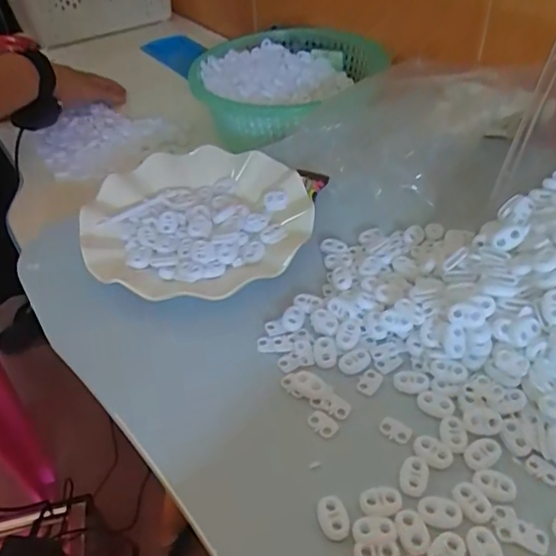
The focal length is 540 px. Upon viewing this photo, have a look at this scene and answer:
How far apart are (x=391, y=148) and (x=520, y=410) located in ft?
0.949

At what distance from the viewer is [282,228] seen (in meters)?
0.431

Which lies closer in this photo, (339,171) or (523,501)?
(523,501)

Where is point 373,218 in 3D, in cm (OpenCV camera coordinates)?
(8.1, -5.1, 45.5)

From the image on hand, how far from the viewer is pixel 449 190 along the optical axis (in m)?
0.454

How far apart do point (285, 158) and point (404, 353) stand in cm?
25.2

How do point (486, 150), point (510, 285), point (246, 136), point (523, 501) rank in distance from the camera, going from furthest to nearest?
point (246, 136)
point (486, 150)
point (510, 285)
point (523, 501)

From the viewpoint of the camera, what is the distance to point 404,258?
1.368ft

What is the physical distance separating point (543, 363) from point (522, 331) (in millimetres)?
22

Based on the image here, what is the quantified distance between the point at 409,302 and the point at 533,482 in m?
0.129

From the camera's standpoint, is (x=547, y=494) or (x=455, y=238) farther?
(x=455, y=238)

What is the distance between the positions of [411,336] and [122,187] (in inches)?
11.13

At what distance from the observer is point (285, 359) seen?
1.165 feet

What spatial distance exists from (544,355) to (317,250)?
0.174 metres

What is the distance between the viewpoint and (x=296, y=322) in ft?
1.221

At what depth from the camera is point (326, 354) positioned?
1.161 ft

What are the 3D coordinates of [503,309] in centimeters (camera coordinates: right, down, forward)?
(14.3, 2.0, 33.8)

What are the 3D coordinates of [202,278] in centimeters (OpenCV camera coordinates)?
(-5.5, 0.0, 38.9)

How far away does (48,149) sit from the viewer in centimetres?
71.3

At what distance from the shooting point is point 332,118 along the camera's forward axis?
0.501m

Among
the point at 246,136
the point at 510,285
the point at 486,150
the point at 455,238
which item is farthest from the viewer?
the point at 246,136

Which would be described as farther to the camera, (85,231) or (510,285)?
(85,231)

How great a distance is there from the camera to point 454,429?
312 millimetres
